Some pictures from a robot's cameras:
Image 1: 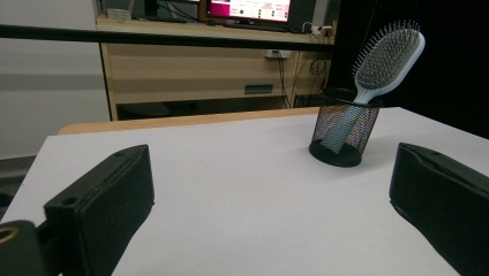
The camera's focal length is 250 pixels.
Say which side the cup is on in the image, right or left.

Right.

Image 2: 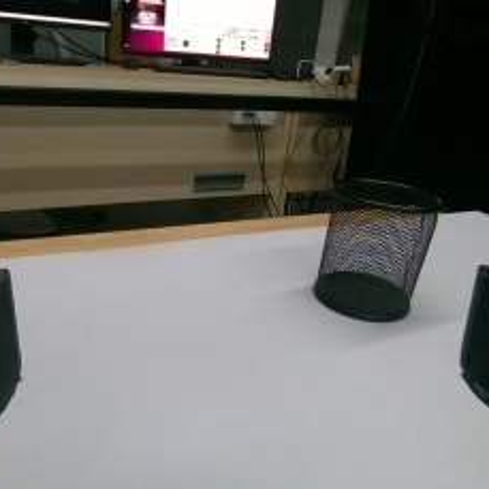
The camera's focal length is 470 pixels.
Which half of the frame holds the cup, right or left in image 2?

Right.

